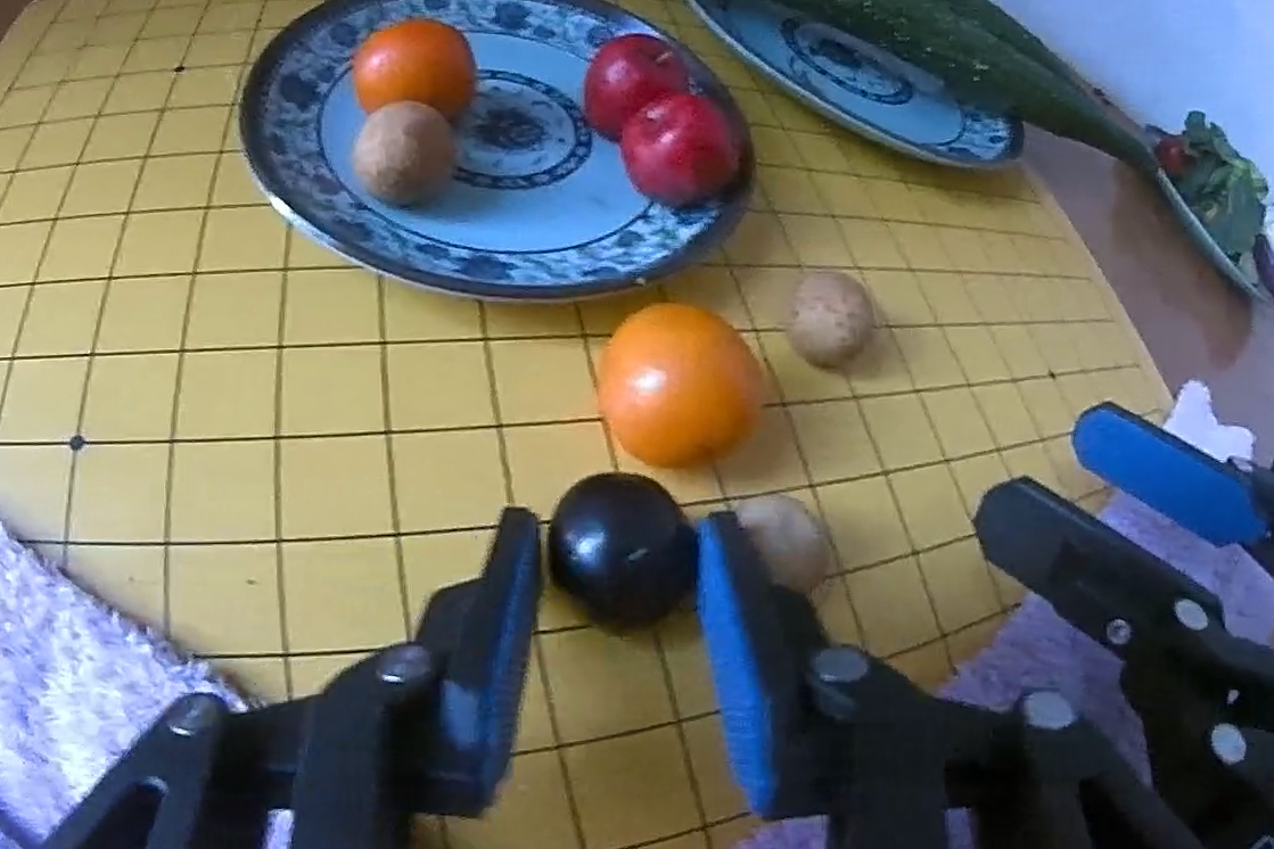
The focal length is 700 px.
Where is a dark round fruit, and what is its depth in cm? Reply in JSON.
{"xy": [622, 568], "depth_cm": 11.1}
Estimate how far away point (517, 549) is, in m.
0.11
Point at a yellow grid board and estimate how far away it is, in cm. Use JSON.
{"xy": [210, 372], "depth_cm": 13.5}
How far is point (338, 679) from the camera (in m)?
0.07
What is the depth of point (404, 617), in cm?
11.9
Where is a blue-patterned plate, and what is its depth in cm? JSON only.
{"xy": [528, 230], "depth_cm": 17.5}
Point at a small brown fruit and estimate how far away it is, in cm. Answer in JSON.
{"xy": [790, 543], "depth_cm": 12.6}
